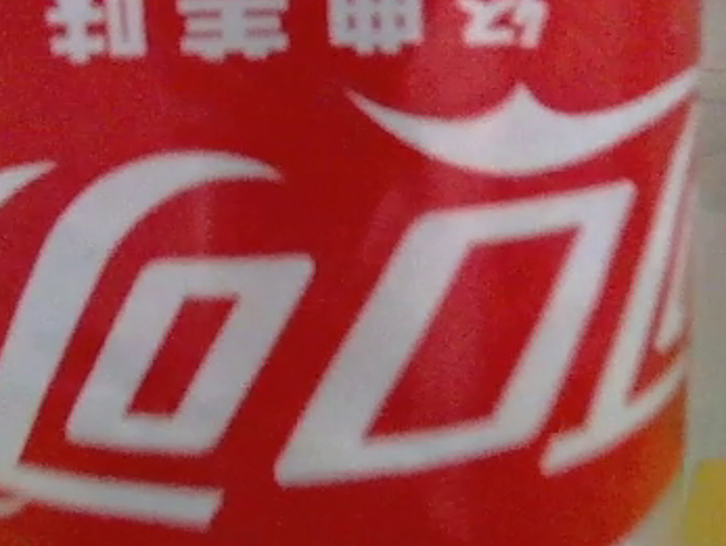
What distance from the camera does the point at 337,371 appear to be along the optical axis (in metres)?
0.040

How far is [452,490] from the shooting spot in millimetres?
44

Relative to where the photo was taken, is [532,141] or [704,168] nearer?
[532,141]

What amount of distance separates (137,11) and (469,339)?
0.072 feet

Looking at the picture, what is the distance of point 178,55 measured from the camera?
0.115 ft

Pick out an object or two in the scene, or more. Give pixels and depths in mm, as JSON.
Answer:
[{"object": "red-label cola bottle", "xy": [262, 170], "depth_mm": 37}]

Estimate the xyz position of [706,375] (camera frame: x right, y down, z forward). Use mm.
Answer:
(48, 14, 116)

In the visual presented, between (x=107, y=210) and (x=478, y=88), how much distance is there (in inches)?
0.71

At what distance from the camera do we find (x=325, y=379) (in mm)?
40

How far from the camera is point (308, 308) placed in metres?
0.039

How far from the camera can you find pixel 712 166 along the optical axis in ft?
0.350

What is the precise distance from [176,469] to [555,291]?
0.069 ft

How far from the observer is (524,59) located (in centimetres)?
3.8

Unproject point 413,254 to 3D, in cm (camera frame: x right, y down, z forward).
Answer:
(0.2, -0.1, 3.9)

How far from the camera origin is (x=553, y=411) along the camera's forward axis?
4.5 centimetres

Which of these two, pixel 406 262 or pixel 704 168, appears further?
pixel 704 168
